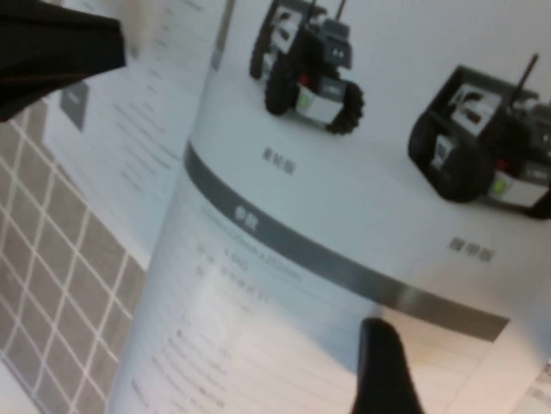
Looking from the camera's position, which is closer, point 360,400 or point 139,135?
point 360,400

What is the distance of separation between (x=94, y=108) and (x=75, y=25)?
84 millimetres

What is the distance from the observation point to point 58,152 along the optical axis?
371mm

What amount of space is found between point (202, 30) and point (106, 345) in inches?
9.14

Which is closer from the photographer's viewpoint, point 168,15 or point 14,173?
point 168,15

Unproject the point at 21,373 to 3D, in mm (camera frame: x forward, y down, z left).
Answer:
(465, 136, 222)

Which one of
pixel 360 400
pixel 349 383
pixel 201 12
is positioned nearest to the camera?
pixel 360 400

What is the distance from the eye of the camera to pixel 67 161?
36.5 centimetres

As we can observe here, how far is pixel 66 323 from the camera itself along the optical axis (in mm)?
404

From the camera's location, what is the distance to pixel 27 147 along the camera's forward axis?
0.403 metres

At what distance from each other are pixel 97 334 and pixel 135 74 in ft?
0.627

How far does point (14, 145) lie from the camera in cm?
41.6

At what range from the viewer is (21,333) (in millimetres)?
454

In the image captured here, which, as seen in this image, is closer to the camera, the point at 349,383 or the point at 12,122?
the point at 349,383

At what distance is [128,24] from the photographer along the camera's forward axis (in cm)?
28.9

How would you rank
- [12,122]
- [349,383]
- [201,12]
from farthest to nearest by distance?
1. [12,122]
2. [201,12]
3. [349,383]

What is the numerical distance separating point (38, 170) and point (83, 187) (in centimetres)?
6.6

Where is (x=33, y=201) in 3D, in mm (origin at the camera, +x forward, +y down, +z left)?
(410, -13, 187)

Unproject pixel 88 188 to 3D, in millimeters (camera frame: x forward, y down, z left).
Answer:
(352, -20, 124)

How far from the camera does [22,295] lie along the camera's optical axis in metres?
0.443

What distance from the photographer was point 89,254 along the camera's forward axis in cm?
37.2

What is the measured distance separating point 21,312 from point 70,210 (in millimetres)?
130
